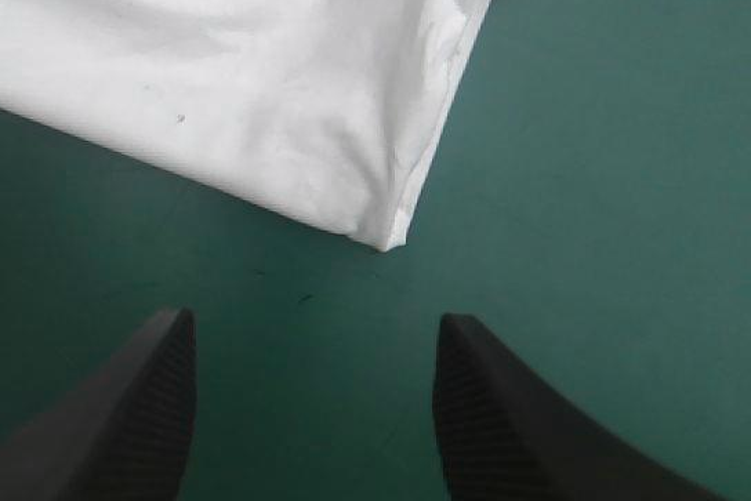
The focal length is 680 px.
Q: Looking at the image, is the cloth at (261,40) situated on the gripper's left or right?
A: left
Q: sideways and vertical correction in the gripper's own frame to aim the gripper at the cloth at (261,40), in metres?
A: 0.018 m left, 0.036 m up
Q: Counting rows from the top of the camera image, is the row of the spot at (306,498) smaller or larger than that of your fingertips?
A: larger
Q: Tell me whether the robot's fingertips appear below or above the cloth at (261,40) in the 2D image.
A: below
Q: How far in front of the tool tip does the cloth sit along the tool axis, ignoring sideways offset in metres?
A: approximately 0.135 m
